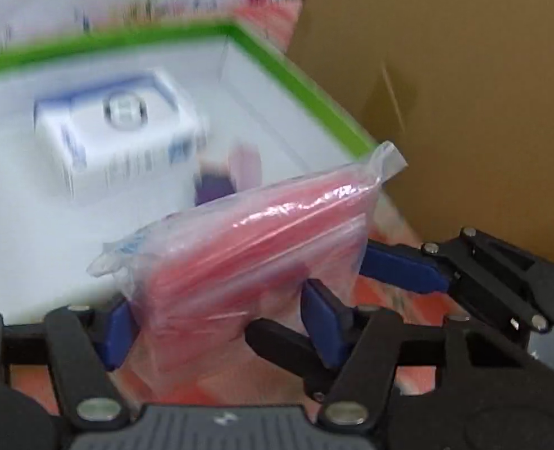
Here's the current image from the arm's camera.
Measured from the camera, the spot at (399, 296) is 30.2 cm away.
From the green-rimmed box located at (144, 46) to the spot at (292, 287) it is 26.5 cm.
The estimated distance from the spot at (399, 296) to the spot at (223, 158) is 17.4 cm.
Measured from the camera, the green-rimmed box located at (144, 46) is 31.4 cm away.
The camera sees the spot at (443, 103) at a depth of 29.1 cm.
